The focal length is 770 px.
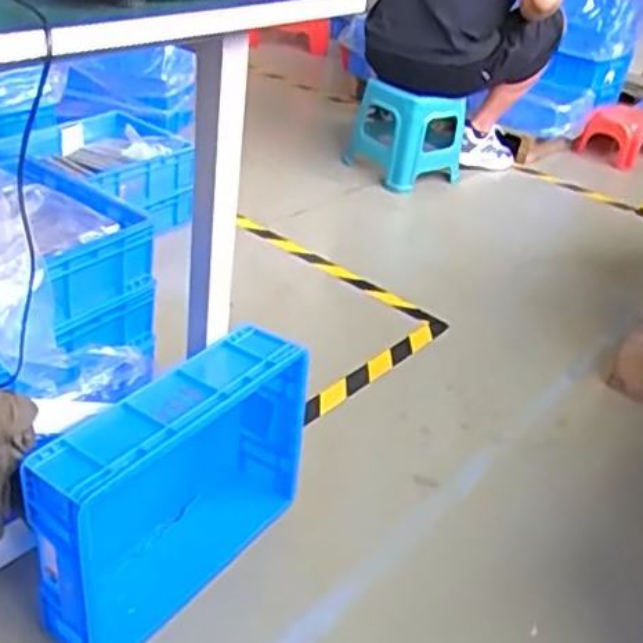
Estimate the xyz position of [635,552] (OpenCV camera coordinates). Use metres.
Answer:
(0.509, 0.375, 1.273)

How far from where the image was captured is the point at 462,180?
238.9 centimetres

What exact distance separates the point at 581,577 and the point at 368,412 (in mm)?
449

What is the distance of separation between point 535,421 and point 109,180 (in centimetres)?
99.2

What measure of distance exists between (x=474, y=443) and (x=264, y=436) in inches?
16.34

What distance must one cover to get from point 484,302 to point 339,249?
1.751ft

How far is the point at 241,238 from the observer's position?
185.6 cm

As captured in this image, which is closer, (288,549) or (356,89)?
(288,549)

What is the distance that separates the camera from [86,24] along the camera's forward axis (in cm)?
62.8

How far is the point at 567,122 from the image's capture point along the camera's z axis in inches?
97.19

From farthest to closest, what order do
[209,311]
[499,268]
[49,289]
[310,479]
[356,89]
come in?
1. [356,89]
2. [499,268]
3. [310,479]
4. [209,311]
5. [49,289]

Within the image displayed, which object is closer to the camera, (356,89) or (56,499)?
(56,499)

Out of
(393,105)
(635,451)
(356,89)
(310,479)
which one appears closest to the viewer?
(310,479)

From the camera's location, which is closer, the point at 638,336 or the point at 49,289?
the point at 49,289

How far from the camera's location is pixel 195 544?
114.9cm

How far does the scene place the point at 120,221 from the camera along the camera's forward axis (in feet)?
3.497

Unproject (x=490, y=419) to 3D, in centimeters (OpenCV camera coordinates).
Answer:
(32.3, 18.8, 149.3)

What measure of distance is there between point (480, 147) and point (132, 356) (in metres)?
1.621

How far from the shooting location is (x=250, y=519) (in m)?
1.204

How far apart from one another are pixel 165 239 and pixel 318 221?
18.05 inches

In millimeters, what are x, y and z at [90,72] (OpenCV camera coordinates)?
(-591, -637, 1960)

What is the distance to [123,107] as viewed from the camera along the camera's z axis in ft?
6.818

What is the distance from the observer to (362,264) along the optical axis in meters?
2.205
